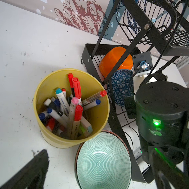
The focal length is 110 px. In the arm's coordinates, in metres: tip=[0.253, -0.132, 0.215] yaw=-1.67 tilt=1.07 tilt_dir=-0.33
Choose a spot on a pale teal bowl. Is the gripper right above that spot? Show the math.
Pale teal bowl: at (103, 164)
Where the gripper would land: (63, 160)
Gap right in the picture ≈ 0.085 m
Gap up in the picture ≈ -0.007 m
Picture right, in the arm's axes = (cos(yaw), sin(yaw)) = (cos(-1.67), sin(-1.67)) = (-0.099, -0.995)
Picture up, in the arm's axes = (-sin(yaw), cos(yaw)) = (0.995, -0.099)
Move = gap right × picture right + gap up × picture up = 0.085 × (-0.099, -0.995) + (-0.007) × (0.995, -0.099) = (-0.015, -0.084) m
Goal = tip + move = (0.253, -0.132) + (-0.015, -0.084) = (0.238, -0.216) m
Length of the move = √((-0.015)² + (-0.084)²) = 0.085 m
Lined up (within 0.02 m)? 0.085 ≥ 0.02, so no
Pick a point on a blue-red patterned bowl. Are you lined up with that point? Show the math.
Blue-red patterned bowl: at (120, 87)
Where the gripper would land: (63, 160)
Gap right in the picture ≈ 0.130 m
Gap up in the picture ≈ 0.181 m
Picture right, in the arm's axes = (cos(yaw), sin(yaw)) = (cos(-1.67), sin(-1.67)) = (-0.099, -0.995)
Picture up, in the arm's axes = (-sin(yaw), cos(yaw)) = (0.995, -0.099)
Move = gap right × picture right + gap up × picture up = 0.130 × (-0.099, -0.995) + 0.181 × (0.995, -0.099) = (0.167, -0.147) m
Goal = tip + move = (0.253, -0.132) + (0.167, -0.147) = (0.420, -0.279) m
Length of the move = √(0.167² + (-0.147)²) = 0.222 m
Lined up (within 0.02 m)? 0.222 ≥ 0.02, so no
